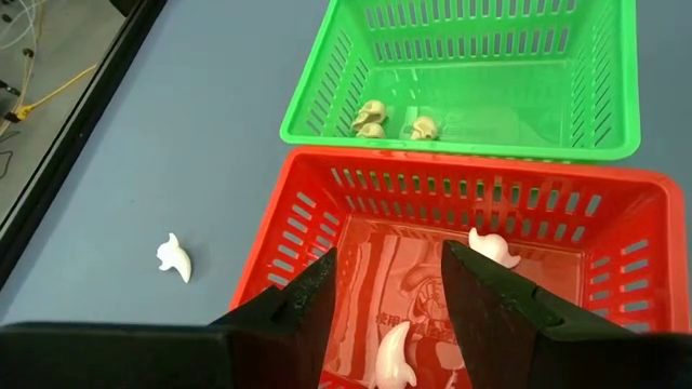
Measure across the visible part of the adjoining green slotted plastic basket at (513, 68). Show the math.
Physical size: about 15.0 cm
Opposite edges: (300, 80), (637, 80)
Apparent size = 637 - 300 = 337 px
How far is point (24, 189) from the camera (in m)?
0.310
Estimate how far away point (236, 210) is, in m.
0.243
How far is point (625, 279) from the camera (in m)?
0.126
